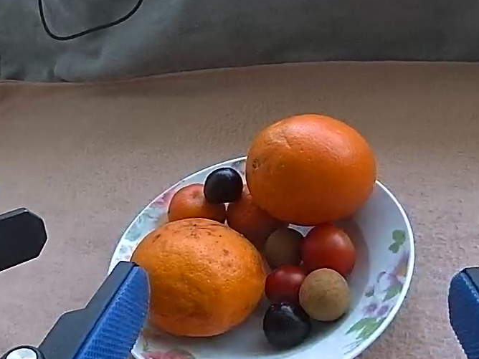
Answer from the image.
<question>To slide the longan toward the centre of the photo, which side of it should I push, left or right?</question>
<answer>right</answer>
<question>Pulling the longan to centre it in the picture: is the leading edge its right or left side?</question>
<answer>left</answer>
